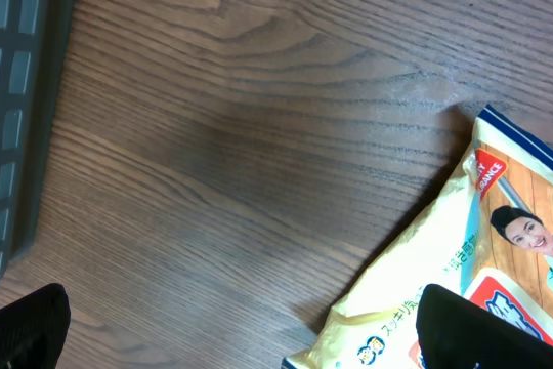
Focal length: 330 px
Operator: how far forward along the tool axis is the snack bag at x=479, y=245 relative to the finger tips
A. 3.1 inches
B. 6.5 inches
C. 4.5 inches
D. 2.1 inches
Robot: A
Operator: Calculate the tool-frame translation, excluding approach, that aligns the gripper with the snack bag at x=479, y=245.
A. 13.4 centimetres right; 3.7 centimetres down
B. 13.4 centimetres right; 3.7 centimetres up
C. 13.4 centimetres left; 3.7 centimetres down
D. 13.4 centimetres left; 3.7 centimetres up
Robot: A
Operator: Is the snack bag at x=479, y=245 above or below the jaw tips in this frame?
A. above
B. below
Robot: A
